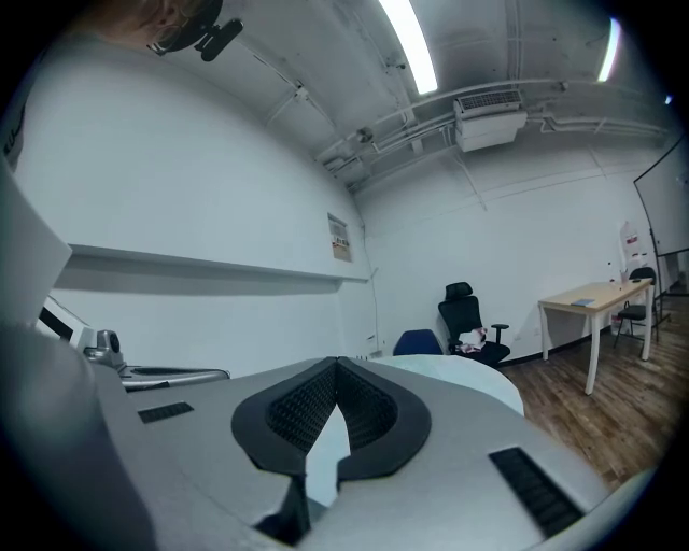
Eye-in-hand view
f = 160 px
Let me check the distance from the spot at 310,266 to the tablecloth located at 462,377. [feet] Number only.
3.9
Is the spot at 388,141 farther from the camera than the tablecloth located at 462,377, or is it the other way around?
spot at 388,141
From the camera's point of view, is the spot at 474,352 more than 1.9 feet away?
Yes.
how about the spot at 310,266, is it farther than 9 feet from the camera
No.
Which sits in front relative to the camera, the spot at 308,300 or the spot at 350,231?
spot at 308,300
